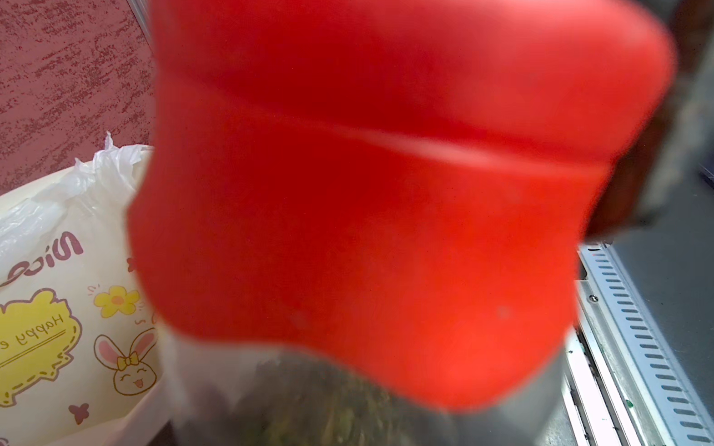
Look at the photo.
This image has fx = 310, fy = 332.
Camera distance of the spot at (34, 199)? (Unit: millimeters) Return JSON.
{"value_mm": 237}
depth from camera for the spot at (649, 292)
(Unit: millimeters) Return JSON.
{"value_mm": 448}
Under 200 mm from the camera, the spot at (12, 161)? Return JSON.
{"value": false}
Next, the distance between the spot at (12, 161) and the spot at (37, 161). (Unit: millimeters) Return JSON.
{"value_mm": 32}
